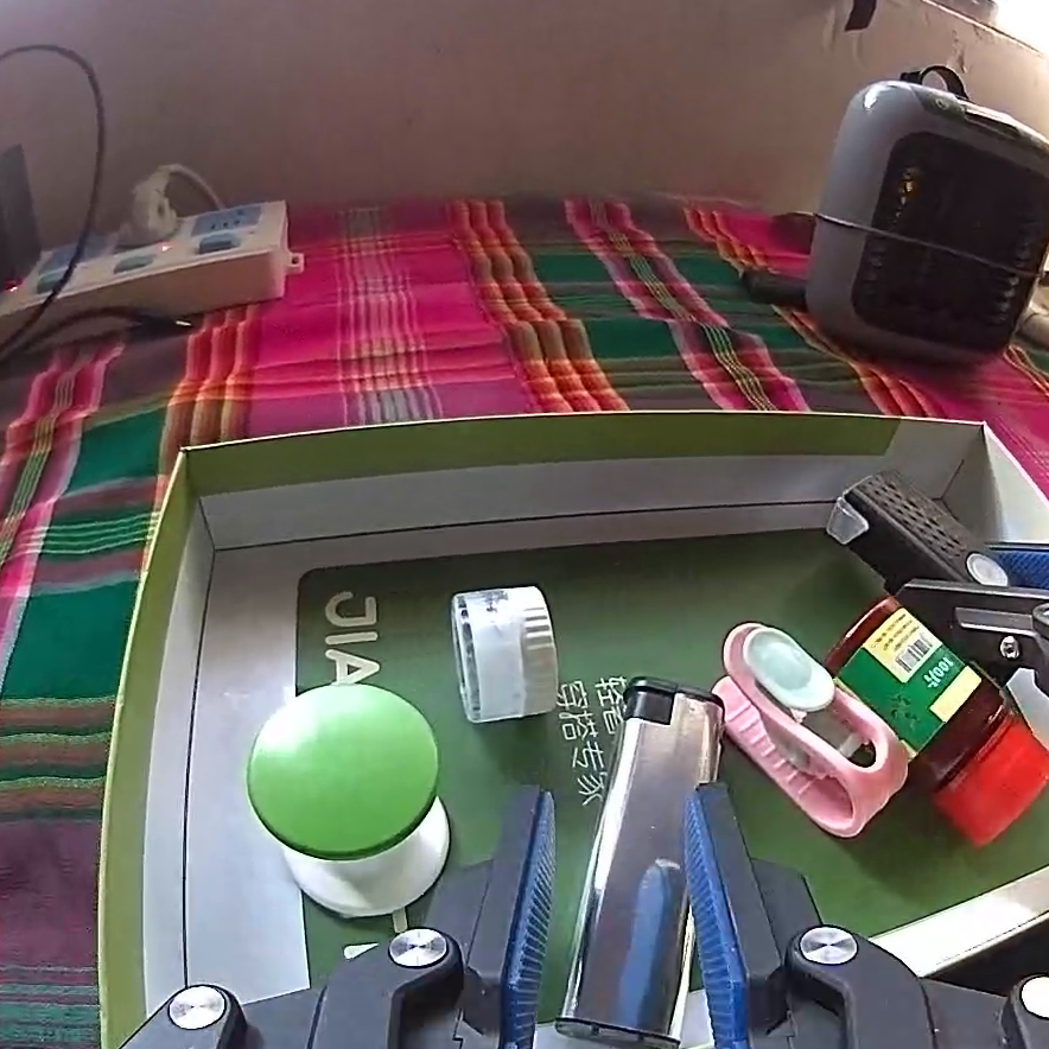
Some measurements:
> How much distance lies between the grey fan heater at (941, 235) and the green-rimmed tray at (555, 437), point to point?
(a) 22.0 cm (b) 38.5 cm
a
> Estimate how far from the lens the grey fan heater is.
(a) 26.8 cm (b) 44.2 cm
a
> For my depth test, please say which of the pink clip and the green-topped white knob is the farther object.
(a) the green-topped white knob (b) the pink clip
b
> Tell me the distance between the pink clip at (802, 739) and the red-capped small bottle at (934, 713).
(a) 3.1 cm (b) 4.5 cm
a
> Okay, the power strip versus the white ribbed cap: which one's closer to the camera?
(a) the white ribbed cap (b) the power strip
a
